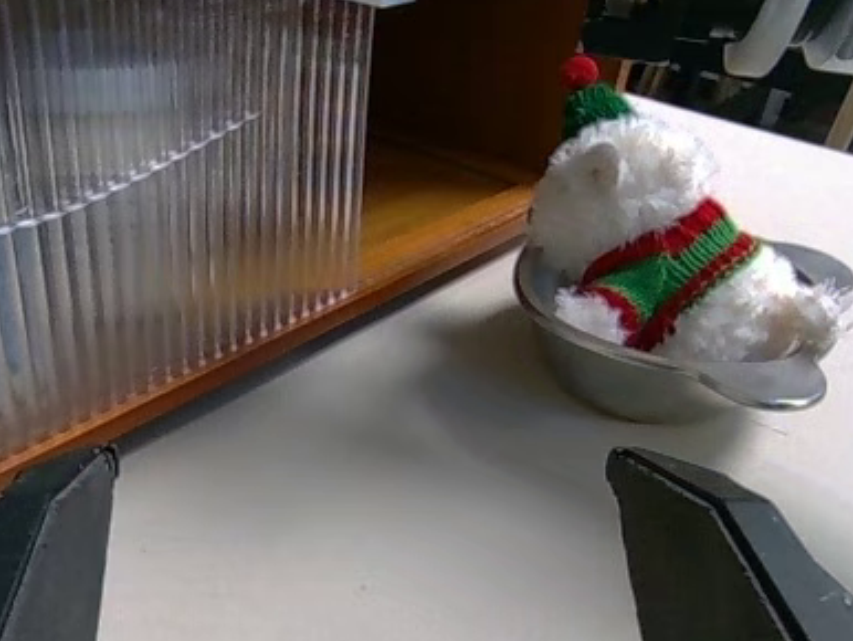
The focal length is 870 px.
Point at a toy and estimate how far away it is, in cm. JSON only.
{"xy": [666, 275], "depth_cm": 33.0}
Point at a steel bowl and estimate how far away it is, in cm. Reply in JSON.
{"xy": [635, 385], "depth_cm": 31.4}
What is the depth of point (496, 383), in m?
0.339
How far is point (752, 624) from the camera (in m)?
0.077
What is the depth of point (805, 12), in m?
0.238
